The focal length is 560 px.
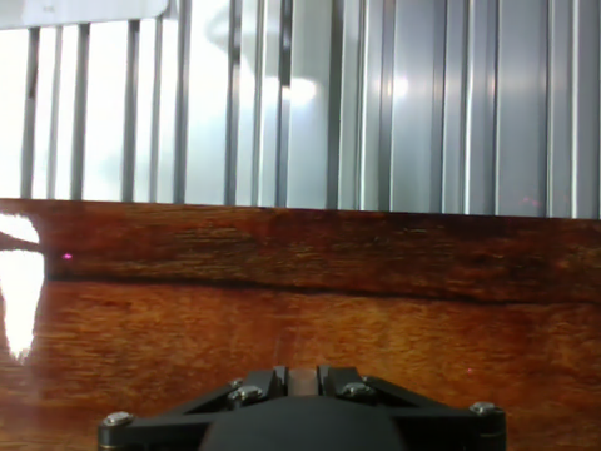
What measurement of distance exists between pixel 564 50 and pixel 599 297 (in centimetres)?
18.9

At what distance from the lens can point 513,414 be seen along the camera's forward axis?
16.56 inches

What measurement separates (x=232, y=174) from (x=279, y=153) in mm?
41

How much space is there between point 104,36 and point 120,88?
43mm

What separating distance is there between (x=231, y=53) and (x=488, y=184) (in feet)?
0.738

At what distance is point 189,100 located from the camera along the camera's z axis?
0.446m

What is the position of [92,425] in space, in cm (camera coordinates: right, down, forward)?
(-15.9, 15.2, 43.8)

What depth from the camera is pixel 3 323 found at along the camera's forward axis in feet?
1.461

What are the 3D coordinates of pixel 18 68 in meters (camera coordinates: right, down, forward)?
(-0.224, -0.125, 0.455)

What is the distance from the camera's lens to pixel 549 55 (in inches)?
17.00

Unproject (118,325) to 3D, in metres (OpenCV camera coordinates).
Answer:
(-0.140, 0.077, 0.440)

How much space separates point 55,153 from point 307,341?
246 millimetres

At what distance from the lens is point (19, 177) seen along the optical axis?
0.451 m

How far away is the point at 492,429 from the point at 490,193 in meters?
0.333

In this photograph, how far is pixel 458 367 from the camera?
16.70 inches

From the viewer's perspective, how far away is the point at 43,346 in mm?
443

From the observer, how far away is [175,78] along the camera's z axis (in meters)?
0.447

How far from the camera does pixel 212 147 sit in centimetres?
44.3
